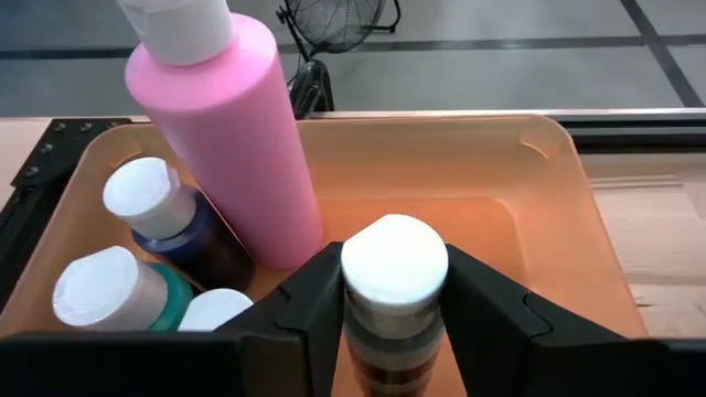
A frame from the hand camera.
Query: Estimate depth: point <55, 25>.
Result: About 1.91 metres.
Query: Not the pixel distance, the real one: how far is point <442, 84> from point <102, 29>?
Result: About 1.79 metres.
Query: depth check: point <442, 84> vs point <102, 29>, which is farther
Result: Point <102, 29>.
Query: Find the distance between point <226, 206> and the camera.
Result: About 0.15 metres.
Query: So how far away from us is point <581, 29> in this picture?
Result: About 1.69 metres.
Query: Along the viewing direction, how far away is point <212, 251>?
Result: About 0.16 metres.
